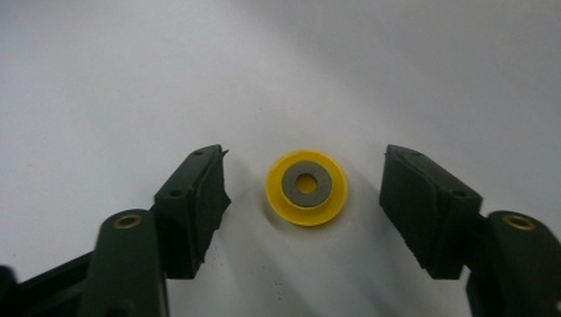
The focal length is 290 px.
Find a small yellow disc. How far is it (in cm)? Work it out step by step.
Position in the image: (314, 214)
Opposite edges: (266, 187), (347, 187)
Size in pixels = 347 - 266 = 81 px
Actual size: about 2.9 cm
Distance = focal length * actual size / size in pixels = 290 * 2.9 / 81 = 10.4 cm
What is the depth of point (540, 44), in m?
0.141
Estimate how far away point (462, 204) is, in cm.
6.4
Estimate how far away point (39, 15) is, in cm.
16.5
